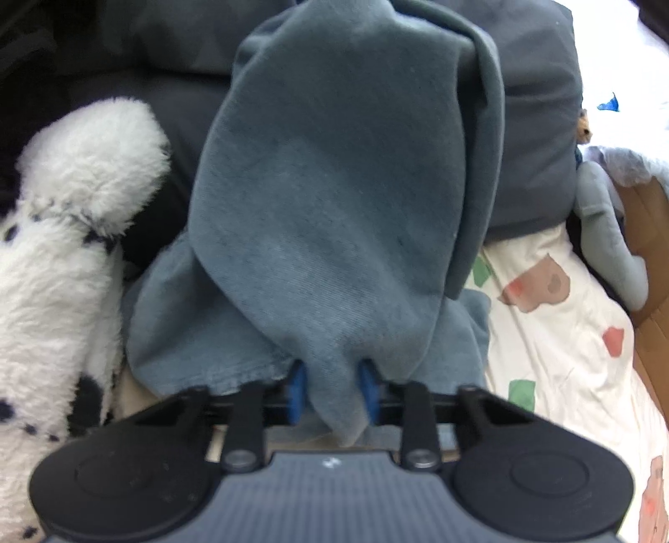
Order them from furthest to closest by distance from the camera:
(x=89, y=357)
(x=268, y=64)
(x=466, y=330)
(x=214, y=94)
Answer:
(x=466, y=330) → (x=214, y=94) → (x=89, y=357) → (x=268, y=64)

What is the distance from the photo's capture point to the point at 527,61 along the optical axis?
0.226 m

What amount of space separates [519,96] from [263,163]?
13.56 inches

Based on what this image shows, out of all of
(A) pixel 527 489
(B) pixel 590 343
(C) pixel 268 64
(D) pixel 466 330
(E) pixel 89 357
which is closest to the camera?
(A) pixel 527 489

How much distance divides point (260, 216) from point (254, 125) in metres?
0.041

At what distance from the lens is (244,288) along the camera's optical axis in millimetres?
133

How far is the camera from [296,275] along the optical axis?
0.134 m

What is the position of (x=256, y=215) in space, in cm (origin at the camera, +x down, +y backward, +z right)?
(-3.3, -13.1, -3.2)

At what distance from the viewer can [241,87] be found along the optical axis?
0.108 m

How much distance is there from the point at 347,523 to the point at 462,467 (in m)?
0.027

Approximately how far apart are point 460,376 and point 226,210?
222mm

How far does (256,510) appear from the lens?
0.140 ft

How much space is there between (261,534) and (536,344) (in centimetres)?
42.7

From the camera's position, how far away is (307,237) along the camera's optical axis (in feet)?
0.447

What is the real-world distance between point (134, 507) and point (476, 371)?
0.275 meters

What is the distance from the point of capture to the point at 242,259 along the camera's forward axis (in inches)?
5.22

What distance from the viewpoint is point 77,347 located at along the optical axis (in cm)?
13.2

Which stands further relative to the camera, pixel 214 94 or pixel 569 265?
pixel 569 265

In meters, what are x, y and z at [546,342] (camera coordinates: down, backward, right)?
(0.070, -0.351, 0.298)

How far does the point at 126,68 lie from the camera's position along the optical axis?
16.6cm

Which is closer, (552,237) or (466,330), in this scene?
(466,330)

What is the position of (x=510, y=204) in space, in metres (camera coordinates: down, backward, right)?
(-0.116, -0.355, 0.241)

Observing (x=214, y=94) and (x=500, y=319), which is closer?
(x=214, y=94)
